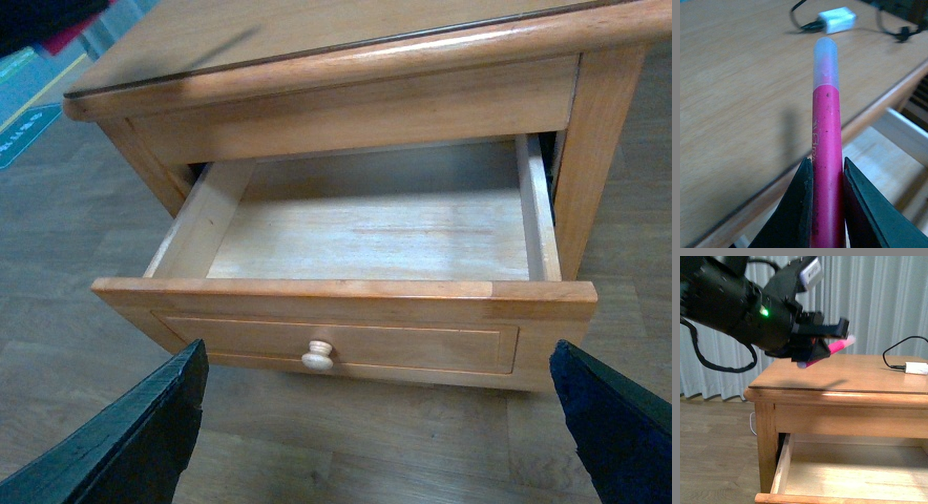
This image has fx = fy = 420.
Q: Compute the distance along the gripper's forward axis from the finger tips to the drawer @ <367, 227>. Use a full sentence.
A: The axial distance from the jaws to the drawer @ <367, 227> is 0.339 m.
